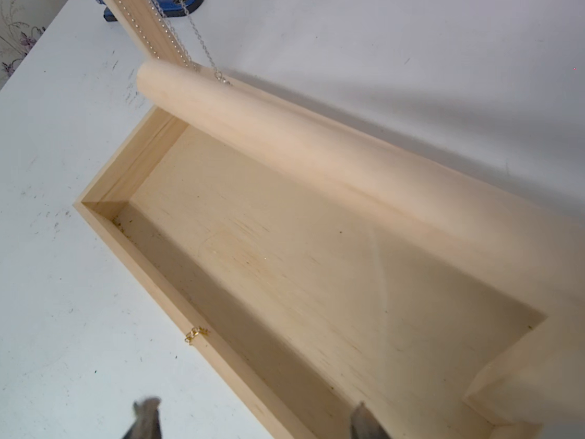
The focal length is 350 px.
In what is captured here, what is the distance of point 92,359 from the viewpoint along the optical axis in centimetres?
24.3

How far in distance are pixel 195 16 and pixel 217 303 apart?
1.027ft

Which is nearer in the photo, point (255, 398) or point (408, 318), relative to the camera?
point (255, 398)

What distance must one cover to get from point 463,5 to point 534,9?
44mm

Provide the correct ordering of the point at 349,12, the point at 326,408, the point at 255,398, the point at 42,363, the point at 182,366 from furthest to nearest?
the point at 349,12, the point at 42,363, the point at 182,366, the point at 326,408, the point at 255,398

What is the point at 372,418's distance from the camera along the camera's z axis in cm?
8.9

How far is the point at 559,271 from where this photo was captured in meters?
0.068

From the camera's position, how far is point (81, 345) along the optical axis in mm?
251

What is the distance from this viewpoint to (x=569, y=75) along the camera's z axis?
23.8 centimetres

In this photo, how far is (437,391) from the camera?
7.20 inches

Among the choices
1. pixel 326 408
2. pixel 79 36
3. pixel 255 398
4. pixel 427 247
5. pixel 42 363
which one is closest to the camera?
pixel 427 247

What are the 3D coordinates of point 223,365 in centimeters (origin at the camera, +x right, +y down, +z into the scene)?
(-3.6, 7.1, 17.8)

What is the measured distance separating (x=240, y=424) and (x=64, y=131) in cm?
35.4

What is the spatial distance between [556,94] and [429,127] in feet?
0.228

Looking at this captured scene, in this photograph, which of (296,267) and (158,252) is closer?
(296,267)

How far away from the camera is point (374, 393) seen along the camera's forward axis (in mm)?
189

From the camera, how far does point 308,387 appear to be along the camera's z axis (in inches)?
7.75

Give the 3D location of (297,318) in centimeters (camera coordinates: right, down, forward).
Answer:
(0.2, 5.6, 21.5)

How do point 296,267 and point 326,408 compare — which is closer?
point 326,408

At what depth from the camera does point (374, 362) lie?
195 millimetres

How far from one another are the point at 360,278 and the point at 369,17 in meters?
0.212

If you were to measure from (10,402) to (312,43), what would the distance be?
37.1 centimetres

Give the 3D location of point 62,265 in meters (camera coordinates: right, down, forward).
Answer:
(-0.206, 0.038, 0.290)
